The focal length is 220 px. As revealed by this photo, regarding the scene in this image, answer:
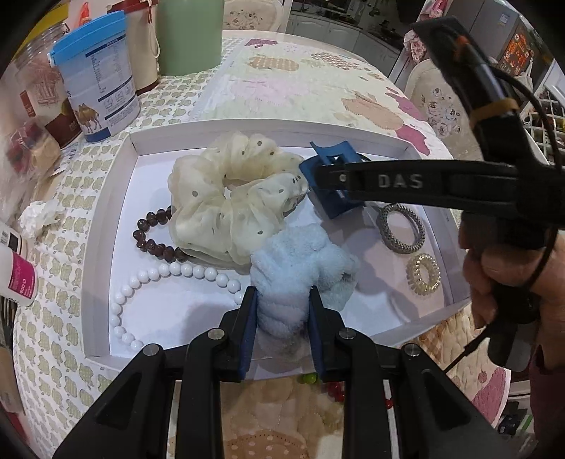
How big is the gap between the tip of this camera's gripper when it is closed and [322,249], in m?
0.04

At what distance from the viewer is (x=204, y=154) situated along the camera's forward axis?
157 millimetres

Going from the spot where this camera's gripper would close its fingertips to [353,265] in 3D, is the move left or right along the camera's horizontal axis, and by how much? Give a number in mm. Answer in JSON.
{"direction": "right", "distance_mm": 43}

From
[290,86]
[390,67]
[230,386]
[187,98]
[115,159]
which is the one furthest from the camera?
[390,67]

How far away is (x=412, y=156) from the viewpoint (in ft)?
0.76

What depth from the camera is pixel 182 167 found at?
0.440 feet

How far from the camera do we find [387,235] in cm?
18.7

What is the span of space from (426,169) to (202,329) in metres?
0.16

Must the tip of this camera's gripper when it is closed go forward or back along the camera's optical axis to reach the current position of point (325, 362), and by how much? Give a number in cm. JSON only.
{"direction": "back", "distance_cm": 6.4}

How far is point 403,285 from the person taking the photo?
6.89 inches

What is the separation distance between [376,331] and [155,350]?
0.16m

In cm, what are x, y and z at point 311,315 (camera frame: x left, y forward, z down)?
(-1.3, 9.7, 3.7)

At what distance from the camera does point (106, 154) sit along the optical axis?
7.37 inches

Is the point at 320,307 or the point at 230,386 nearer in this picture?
the point at 320,307

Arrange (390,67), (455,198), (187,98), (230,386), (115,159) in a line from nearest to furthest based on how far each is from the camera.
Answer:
1. (455,198)
2. (230,386)
3. (115,159)
4. (187,98)
5. (390,67)

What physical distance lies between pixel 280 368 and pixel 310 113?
29.7cm

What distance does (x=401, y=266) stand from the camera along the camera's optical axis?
18.3 cm

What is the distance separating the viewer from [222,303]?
0.474 ft

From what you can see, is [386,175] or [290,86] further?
[290,86]

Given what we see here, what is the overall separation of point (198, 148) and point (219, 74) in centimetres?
21.8

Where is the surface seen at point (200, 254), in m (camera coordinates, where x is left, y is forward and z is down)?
(0.059, 0.148, 0.013)

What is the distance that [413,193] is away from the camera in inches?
3.10

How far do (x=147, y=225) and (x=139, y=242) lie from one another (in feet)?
0.06

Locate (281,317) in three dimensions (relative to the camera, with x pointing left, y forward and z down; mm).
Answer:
(1, 102, 40)

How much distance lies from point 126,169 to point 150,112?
12.9cm

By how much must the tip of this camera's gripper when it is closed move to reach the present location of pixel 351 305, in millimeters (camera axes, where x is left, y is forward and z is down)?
(-55, 29, 19)

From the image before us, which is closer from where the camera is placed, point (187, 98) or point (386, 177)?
point (386, 177)
